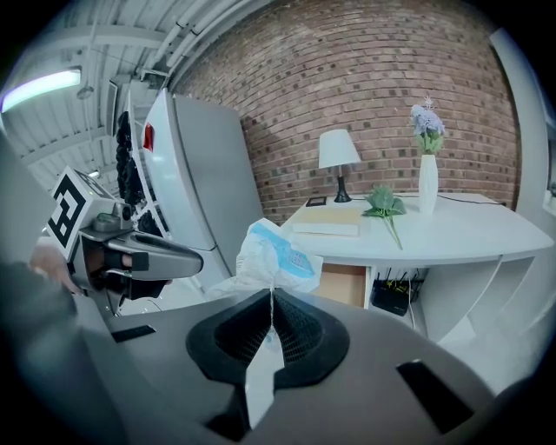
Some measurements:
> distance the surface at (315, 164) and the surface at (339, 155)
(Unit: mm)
270 mm
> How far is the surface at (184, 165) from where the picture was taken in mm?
500 mm
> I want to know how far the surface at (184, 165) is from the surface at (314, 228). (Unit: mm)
616 mm
